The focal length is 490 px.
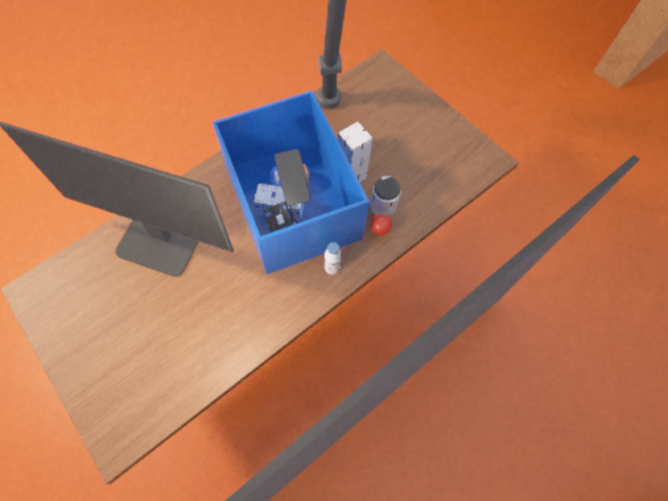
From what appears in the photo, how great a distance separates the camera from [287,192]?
1337 mm

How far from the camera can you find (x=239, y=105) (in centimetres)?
265.3

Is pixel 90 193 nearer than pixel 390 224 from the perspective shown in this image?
Yes

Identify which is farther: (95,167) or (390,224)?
(390,224)

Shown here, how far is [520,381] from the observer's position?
6.804 feet

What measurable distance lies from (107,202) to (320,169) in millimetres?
636

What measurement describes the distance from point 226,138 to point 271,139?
0.15m

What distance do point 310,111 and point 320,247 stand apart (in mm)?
417

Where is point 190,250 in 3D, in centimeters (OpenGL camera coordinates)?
(-41.9, 0.0, -140.9)

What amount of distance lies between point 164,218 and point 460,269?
146.4 centimetres

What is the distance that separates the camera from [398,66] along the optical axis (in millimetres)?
1739

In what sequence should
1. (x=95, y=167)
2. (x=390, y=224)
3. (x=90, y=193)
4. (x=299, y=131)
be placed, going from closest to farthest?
(x=95, y=167) → (x=90, y=193) → (x=390, y=224) → (x=299, y=131)

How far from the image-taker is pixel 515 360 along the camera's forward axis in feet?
6.92

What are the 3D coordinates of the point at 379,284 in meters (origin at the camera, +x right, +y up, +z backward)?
(0.204, -0.155, -2.234)

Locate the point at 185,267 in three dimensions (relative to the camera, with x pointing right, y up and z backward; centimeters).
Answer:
(-43.0, -4.9, -139.3)

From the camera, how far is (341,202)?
1.50 meters

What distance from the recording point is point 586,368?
210.6 cm

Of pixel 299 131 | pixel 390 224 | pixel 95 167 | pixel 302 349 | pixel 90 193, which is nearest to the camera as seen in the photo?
pixel 95 167

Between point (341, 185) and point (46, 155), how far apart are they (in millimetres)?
765

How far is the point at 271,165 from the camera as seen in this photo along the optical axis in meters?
1.55

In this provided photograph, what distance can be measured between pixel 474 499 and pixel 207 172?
1541mm

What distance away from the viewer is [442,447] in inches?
77.03

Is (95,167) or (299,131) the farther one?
(299,131)
